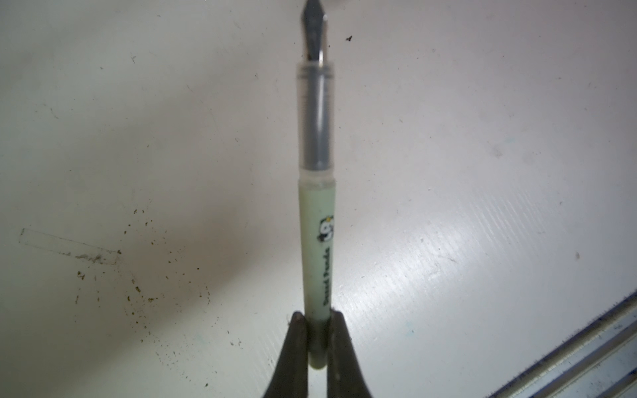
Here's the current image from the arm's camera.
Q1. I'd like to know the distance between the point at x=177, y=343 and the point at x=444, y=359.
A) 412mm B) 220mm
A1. B) 220mm

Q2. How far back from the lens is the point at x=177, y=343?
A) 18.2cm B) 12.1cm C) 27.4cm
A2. A) 18.2cm

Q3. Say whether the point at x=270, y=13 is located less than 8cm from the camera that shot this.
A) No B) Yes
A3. A) No

